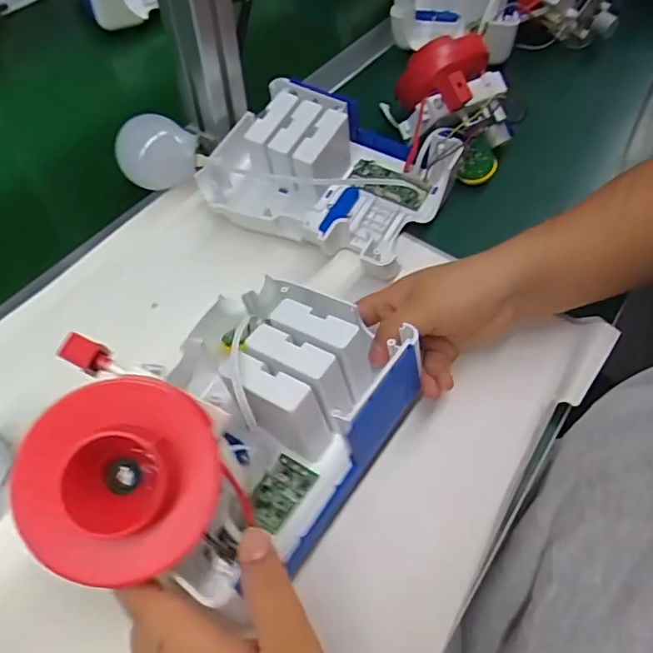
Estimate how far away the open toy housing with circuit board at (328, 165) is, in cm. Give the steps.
Edge pixels: (224, 137), (436, 214)
Physical span: about 18.9 cm
Span in pixels = sqrt((436 - 224)^2 + (214 - 137)^2) = 226 px
Focal length: about 540 px
Depth = focal length * physical span / span in pixels = 540 * 18.9 / 226 = 45.2 cm
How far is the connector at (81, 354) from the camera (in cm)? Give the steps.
Edge pixels: (62, 343), (108, 370)
Physical span: about 2.8 cm
Span in pixels = sqrt((108 - 62)^2 + (370 - 343)^2) = 53 px
Depth = focal length * physical span / span in pixels = 540 * 2.8 / 53 = 28.5 cm
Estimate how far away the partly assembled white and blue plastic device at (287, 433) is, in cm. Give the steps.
Edge pixels: (23, 441), (389, 441)
Physical span: about 20.1 cm
Span in pixels = 389 - 23 = 366 px
Depth = focal length * physical span / span in pixels = 540 * 20.1 / 366 = 29.7 cm
